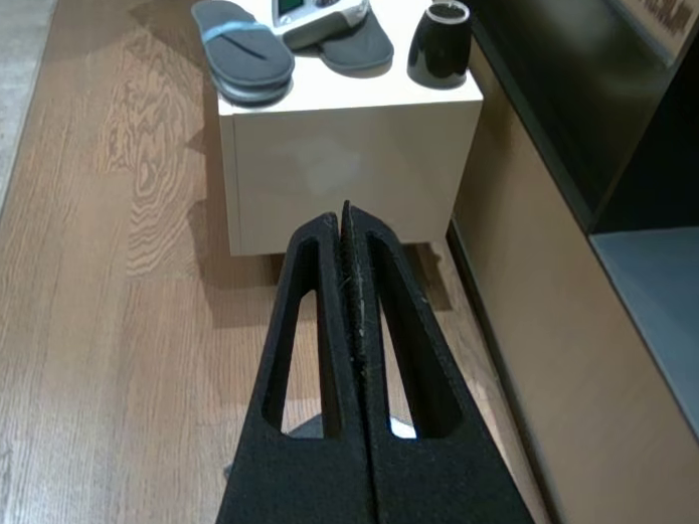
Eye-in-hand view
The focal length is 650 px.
sensor-to-floor at pixel <85, 317> distance	1.099 metres
point <89, 327> z distance from camera	1.088 metres
nearest pick (point <201, 162>, point <530, 400>)	point <530, 400>
direct distance the white bench at pixel <347, 157>–the floor at pixel <85, 317>	0.540 metres
